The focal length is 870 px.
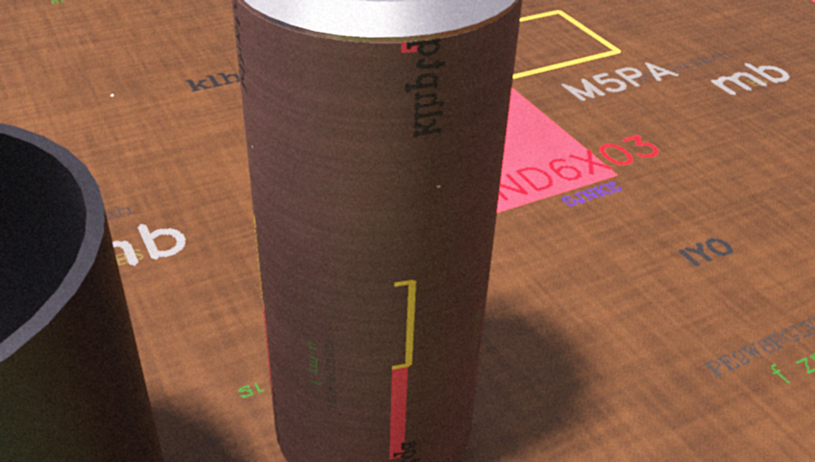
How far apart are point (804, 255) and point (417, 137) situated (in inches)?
8.15

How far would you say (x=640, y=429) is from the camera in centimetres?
24.2

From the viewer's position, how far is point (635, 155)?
350 millimetres

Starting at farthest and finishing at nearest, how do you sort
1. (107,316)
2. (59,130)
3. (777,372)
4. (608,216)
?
(59,130), (608,216), (777,372), (107,316)

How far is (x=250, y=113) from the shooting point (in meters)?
0.162

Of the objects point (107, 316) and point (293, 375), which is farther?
point (293, 375)

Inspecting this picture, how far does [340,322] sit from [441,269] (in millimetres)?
24

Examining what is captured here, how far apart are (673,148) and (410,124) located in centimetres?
23.3

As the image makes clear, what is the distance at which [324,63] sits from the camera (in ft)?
0.466

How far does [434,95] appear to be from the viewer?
0.147m

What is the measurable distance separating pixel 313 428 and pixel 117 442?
0.055 meters

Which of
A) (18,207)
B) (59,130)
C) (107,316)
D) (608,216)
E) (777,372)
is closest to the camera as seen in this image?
(107,316)

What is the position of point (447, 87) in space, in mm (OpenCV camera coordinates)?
(7, -24, 147)

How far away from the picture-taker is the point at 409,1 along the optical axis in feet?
0.456

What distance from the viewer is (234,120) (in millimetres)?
361

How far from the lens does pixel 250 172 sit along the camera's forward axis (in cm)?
17.6

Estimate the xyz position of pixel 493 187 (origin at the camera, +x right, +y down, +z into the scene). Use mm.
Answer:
(17, -9, 174)

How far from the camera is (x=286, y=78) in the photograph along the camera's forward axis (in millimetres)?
147

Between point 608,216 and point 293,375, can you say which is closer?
point 293,375

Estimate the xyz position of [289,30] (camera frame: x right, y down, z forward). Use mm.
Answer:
(-19, -32, 141)

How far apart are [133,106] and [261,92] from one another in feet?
0.767

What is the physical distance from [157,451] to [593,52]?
1.000 feet
